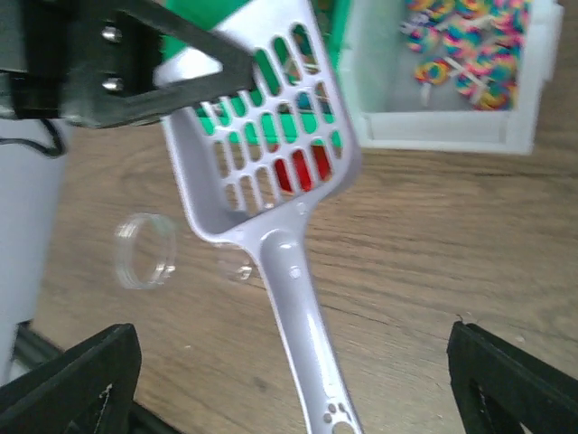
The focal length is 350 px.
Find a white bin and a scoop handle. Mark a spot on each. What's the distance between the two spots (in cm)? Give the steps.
White bin: at (377, 62), depth: about 27.5 cm
Scoop handle: at (282, 261), depth: about 14.3 cm
Offset across the image: about 15.7 cm
Depth offset = 27.5 - 14.3 = 13.2 cm
Total distance = sqrt(offset across the image^2 + depth offset^2) = sqrt(15.7^2 + 13.2^2) = 20.5 cm
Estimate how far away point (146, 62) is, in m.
0.179
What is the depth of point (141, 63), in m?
0.176
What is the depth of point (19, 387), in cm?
6.1
